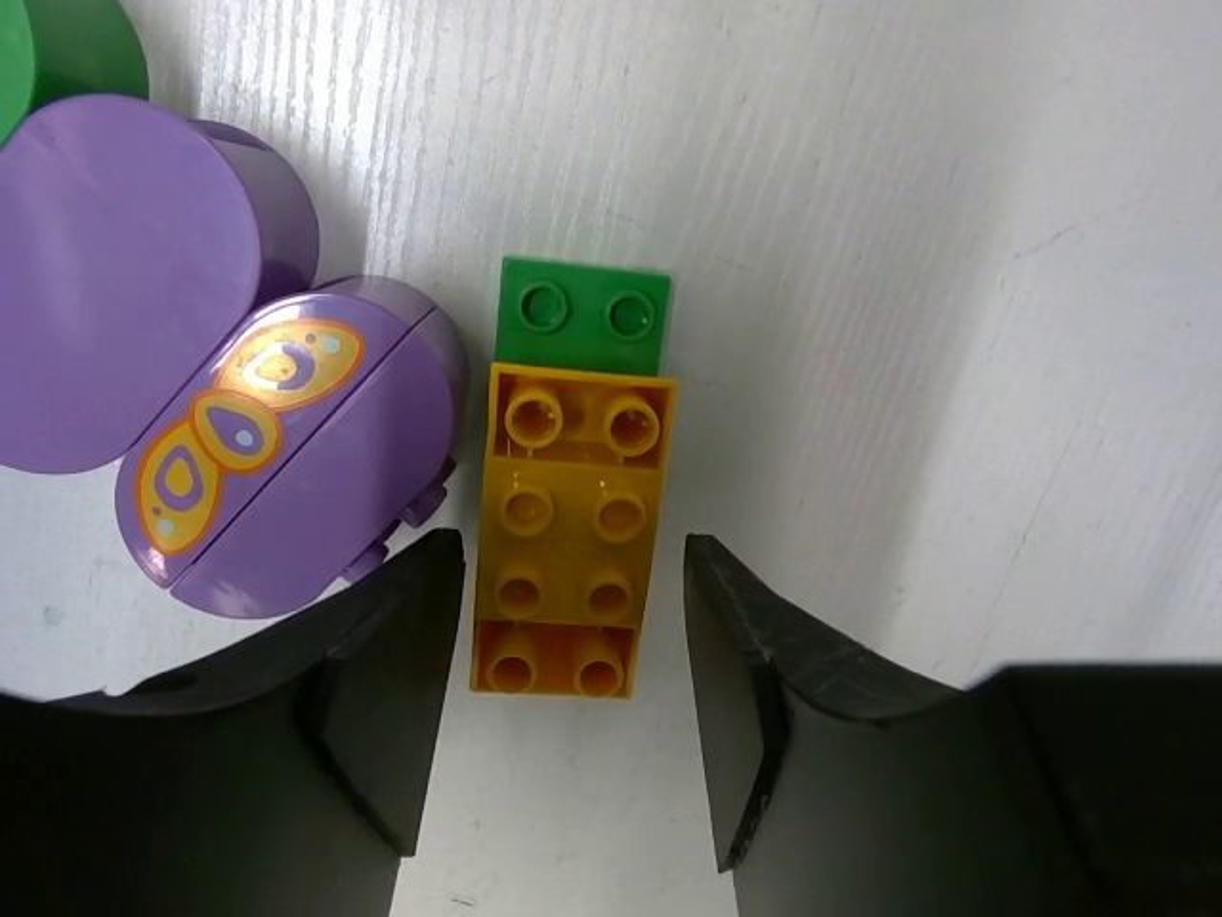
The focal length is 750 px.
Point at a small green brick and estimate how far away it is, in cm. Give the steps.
Position in the image: (569, 316)
Opposite edges: (498, 308), (665, 327)
Apparent size = sqrt((665 - 498)^2 + (327 - 308)^2) = 168 px
True size: about 3.1 cm
Distance from the camera = focal length * true size / apparent size = 750 * 3.1 / 168 = 13.8 cm
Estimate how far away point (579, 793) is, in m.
0.187
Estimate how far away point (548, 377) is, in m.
0.126
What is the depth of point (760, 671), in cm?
8.0
